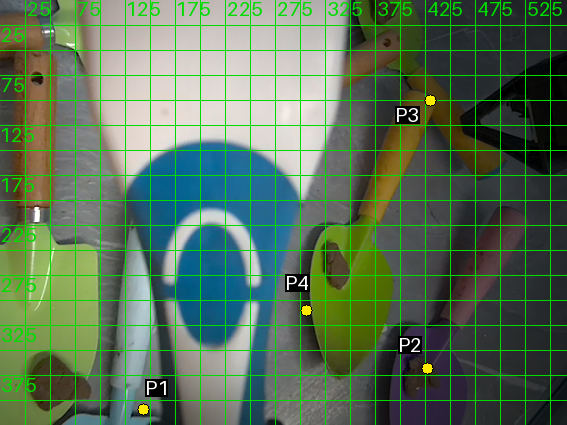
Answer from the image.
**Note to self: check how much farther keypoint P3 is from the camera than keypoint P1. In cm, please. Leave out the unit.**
10.7

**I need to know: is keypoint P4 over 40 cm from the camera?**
No

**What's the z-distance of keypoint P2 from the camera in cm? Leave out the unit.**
33.3

